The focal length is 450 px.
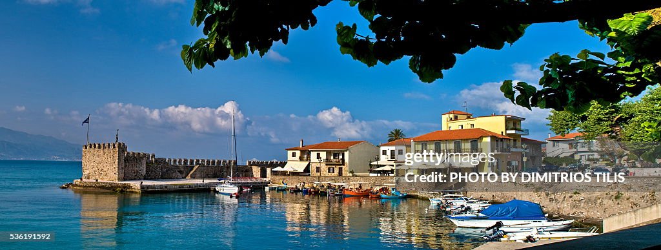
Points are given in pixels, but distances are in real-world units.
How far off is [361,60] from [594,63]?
1642 millimetres

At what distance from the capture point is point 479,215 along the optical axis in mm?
24188

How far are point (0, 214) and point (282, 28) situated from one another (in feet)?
119

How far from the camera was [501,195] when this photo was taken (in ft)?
119

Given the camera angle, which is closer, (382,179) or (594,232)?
(594,232)

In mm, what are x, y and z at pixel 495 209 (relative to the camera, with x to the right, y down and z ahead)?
(8576, 4397, 23641)

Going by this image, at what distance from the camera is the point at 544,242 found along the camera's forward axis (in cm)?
1666

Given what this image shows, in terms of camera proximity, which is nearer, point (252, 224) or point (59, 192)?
point (252, 224)

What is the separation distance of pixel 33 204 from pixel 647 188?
140ft

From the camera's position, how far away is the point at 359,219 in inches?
1137

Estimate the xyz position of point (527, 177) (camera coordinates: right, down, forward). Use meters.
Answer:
(14.27, 3.78, 32.91)

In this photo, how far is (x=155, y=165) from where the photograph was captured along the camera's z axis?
192 feet

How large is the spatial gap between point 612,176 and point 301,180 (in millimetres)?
35642

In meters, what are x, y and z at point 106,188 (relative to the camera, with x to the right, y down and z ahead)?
(-24.61, 6.96, 50.03)

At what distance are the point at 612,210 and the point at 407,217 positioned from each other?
37.9 feet

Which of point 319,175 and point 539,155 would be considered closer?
point 539,155

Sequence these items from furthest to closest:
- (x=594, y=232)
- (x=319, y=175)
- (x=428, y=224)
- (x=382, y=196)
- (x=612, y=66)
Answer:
(x=319, y=175)
(x=382, y=196)
(x=428, y=224)
(x=594, y=232)
(x=612, y=66)

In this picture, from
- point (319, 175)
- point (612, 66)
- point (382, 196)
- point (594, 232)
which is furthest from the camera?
point (319, 175)

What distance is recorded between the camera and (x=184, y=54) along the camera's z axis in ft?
7.03

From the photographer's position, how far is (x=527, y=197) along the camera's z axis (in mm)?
31578

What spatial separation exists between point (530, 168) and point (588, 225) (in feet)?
60.3

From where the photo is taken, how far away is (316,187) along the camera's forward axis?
168ft

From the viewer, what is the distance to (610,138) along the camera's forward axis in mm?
28172
